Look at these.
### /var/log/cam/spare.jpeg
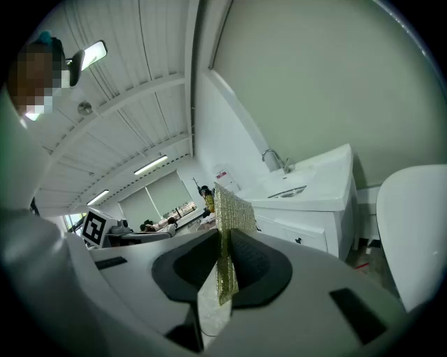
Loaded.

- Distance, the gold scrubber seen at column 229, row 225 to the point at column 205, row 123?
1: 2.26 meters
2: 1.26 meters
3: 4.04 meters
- 1
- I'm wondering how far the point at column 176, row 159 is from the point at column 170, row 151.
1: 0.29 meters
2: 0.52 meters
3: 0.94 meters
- 3
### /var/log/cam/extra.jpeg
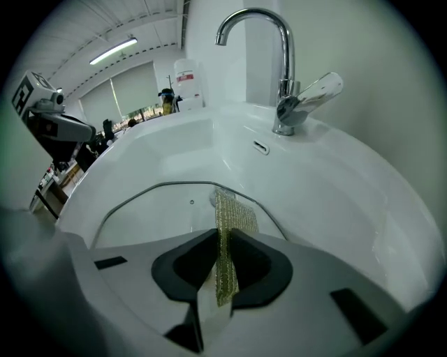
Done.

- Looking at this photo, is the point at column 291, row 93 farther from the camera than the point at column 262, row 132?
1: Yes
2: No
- 2
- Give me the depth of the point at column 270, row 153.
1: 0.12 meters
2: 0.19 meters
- 2
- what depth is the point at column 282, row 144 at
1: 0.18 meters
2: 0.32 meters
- 1
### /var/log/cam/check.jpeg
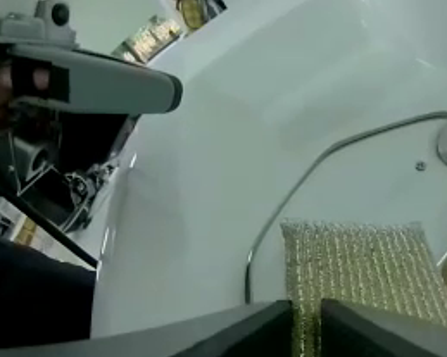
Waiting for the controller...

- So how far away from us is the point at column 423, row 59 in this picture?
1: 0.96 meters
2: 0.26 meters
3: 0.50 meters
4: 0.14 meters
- 2
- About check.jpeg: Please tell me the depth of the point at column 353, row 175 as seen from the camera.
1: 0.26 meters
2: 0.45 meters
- 1
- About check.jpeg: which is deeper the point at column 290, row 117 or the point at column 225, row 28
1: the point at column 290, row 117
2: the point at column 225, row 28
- 2
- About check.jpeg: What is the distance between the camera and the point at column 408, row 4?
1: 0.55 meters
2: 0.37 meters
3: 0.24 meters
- 3
